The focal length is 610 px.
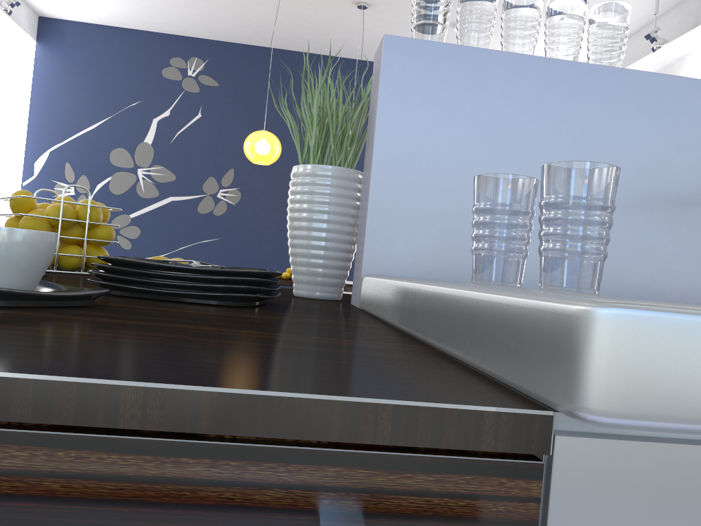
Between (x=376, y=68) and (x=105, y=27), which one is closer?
(x=376, y=68)

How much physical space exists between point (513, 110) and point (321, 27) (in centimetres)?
601

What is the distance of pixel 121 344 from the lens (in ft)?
1.19

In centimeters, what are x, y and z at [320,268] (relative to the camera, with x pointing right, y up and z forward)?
(-5, -1, 112)

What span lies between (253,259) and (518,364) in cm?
705

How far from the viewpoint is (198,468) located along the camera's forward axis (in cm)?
26

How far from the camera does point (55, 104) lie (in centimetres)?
701

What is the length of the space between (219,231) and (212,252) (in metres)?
0.26

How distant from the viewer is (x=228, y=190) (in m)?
7.24

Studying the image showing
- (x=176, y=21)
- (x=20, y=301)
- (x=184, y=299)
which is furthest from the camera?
(x=176, y=21)

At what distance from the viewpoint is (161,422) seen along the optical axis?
261mm

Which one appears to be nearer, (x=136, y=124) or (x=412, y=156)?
(x=412, y=156)

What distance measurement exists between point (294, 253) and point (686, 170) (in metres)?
0.70

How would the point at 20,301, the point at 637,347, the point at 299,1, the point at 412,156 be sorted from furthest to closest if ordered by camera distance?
the point at 299,1 > the point at 412,156 > the point at 20,301 > the point at 637,347

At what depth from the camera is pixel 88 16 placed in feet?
22.6

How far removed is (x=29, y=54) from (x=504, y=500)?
841cm

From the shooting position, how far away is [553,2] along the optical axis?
1.06 metres

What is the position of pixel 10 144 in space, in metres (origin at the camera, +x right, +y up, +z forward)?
(-4.04, 1.41, 7.24)

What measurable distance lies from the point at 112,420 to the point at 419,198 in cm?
79

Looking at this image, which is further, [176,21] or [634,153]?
[176,21]

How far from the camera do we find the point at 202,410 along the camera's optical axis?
264 millimetres

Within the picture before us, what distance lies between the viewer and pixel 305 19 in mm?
6380

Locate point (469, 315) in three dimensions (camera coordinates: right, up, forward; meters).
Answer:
(0.08, -0.04, 0.42)
